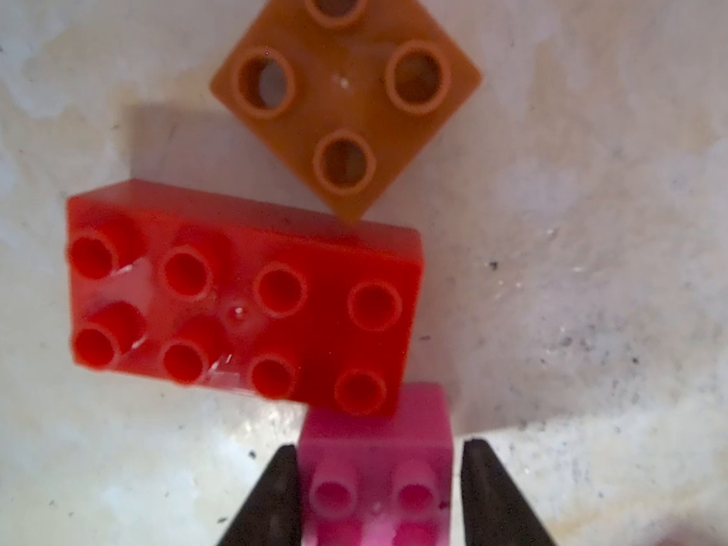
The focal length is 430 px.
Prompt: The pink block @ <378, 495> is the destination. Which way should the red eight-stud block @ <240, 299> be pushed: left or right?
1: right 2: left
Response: 1

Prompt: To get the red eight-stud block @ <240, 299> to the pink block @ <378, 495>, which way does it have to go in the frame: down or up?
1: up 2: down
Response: 2

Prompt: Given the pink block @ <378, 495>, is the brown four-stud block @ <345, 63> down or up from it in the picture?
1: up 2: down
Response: 1

